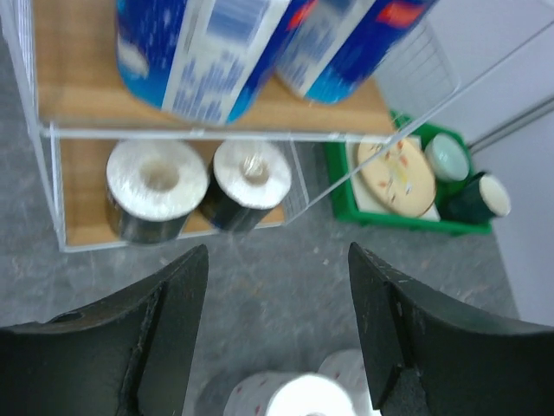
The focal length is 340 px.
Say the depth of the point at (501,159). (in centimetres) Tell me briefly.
Around 86.0 cm.
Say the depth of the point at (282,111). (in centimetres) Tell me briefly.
Around 27.4 cm.
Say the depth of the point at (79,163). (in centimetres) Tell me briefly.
Around 42.2 cm.
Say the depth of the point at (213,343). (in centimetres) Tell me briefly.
Around 42.3 cm.
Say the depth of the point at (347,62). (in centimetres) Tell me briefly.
Around 25.3 cm.
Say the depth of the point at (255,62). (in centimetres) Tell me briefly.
Around 18.8 cm.
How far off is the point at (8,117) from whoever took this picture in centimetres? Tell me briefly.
Close to 41.1 cm.
